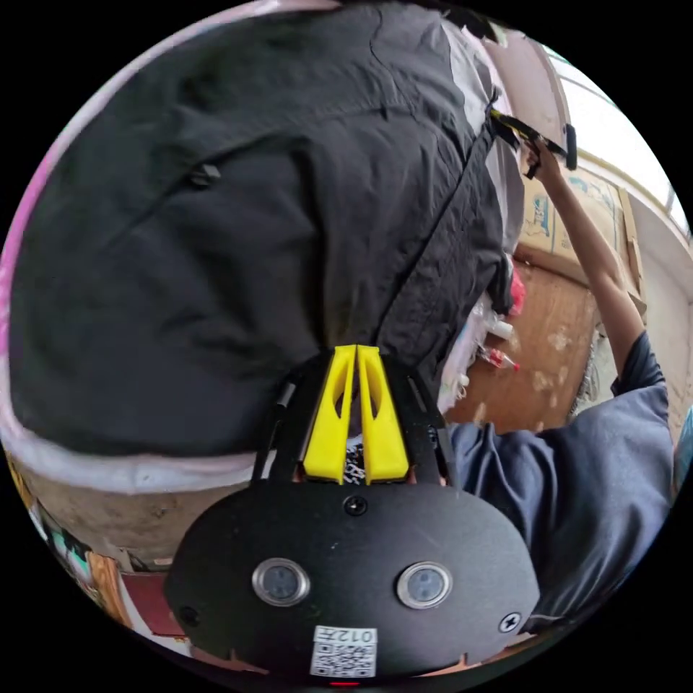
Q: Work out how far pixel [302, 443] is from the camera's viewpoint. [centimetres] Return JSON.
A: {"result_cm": 6.8}
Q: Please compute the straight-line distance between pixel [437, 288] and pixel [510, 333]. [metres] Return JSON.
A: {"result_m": 0.900}
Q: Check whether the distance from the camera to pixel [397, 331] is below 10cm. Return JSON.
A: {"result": false}
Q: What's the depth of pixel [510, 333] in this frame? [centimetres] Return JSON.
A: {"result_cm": 83.6}
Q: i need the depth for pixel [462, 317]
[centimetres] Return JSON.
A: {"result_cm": 33.3}
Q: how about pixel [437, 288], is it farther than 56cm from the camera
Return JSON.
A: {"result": false}
